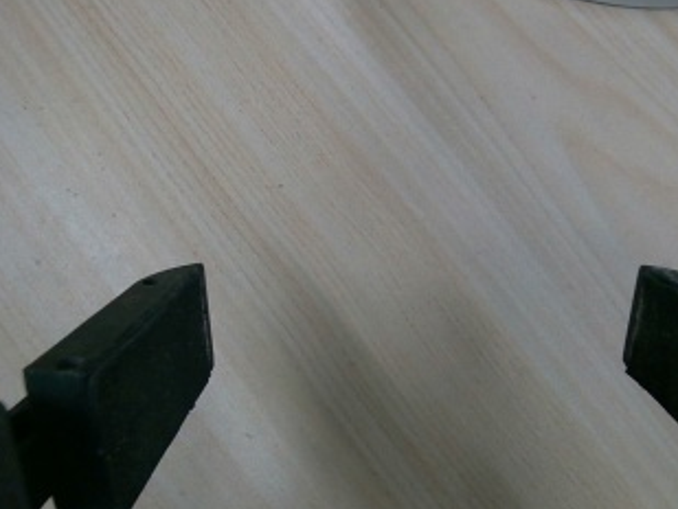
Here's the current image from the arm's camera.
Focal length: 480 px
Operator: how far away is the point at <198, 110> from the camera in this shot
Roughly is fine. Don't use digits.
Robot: six inches
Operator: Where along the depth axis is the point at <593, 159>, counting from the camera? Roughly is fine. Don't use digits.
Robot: five inches
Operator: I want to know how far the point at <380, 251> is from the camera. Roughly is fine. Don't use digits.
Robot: five inches
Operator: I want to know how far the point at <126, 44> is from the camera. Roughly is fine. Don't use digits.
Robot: six inches
